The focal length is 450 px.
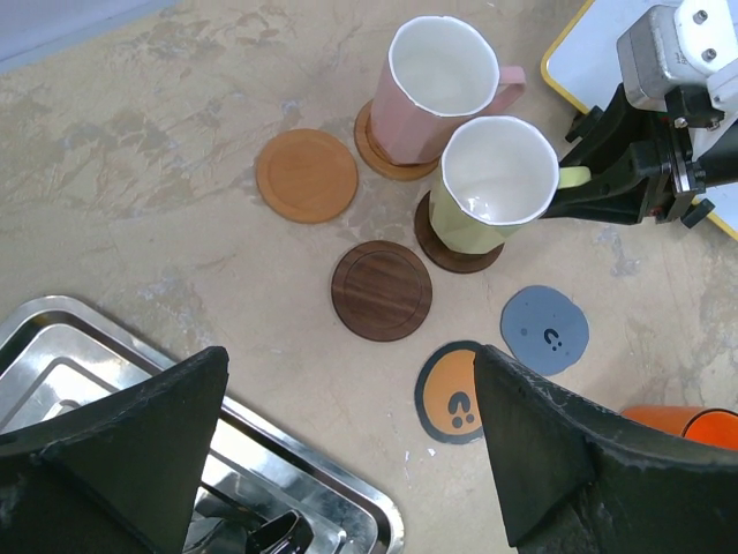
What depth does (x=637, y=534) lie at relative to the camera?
0.201ft

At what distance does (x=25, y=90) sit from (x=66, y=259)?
15.2 cm

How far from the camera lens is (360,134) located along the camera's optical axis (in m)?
0.421

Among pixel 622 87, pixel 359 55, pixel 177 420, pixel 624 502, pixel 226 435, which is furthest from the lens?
pixel 359 55

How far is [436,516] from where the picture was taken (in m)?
0.372

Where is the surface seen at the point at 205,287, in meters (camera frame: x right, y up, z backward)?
(-0.141, -0.006, -0.372)

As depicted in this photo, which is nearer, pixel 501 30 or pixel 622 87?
pixel 622 87

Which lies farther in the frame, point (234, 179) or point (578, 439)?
point (234, 179)

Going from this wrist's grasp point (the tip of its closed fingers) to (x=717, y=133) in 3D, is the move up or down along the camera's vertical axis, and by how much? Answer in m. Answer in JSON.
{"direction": "up", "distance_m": 0.104}

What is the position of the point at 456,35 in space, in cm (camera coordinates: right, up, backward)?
(6.1, 18.6, -33.7)

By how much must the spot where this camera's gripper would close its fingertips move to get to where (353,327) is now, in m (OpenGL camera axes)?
(-0.010, -0.015, -0.236)

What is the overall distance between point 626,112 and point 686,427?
24.1 centimetres

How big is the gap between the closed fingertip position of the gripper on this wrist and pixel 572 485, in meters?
0.083

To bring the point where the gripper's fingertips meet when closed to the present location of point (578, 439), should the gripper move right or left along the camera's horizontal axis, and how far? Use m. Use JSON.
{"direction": "right", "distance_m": 0.043}

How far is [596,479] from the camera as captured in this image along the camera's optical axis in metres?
0.070

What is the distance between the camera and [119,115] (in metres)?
0.387

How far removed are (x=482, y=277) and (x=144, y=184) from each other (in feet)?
1.019

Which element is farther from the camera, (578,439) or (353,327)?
(353,327)

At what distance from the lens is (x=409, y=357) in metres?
0.394

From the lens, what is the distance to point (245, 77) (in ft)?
1.364

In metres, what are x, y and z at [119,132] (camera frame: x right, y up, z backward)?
(-0.221, 0.128, -0.384)

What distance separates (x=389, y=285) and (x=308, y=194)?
0.108 meters

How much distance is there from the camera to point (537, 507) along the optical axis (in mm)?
94

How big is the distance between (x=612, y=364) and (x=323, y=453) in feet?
0.941

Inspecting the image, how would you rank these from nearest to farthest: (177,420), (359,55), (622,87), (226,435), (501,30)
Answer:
(177,420) → (622,87) → (226,435) → (359,55) → (501,30)

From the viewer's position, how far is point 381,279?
0.397m

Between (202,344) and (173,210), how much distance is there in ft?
0.383
